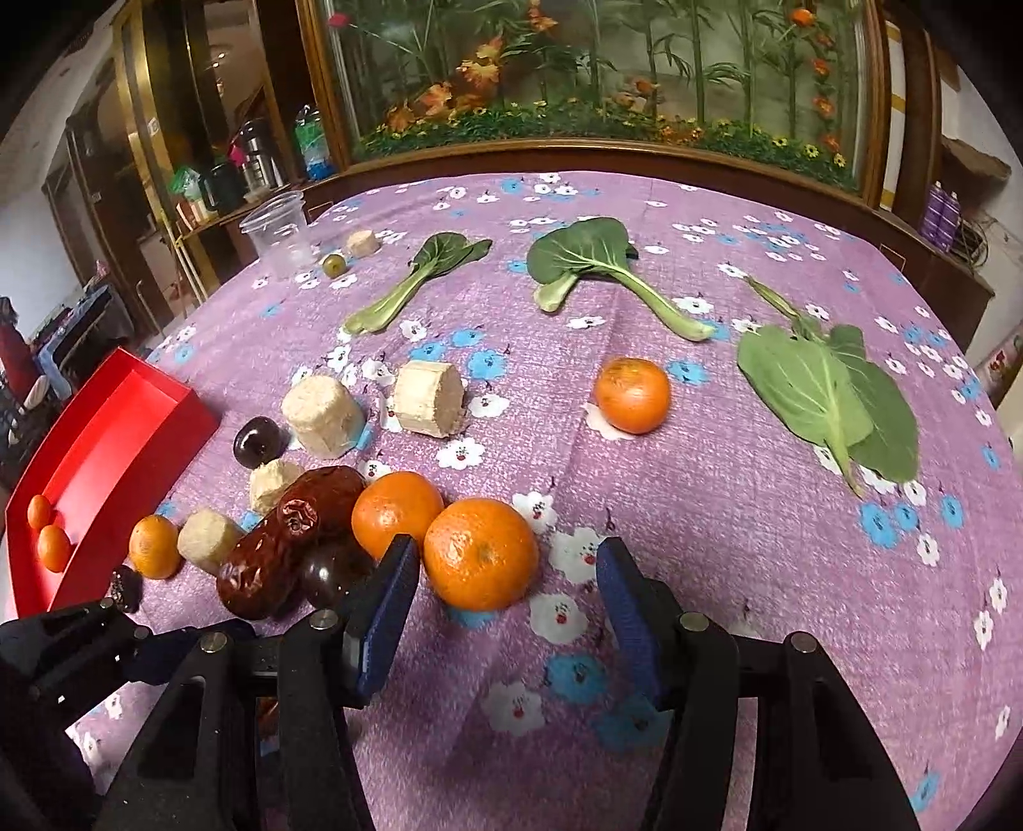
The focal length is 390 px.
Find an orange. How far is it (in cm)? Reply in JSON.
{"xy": [481, 555], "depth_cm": 11.2}
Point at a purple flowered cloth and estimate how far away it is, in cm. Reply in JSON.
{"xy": [506, 720], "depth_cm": 10.1}
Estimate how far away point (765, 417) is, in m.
0.167
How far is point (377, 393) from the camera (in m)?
0.201
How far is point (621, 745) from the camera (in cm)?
9.1
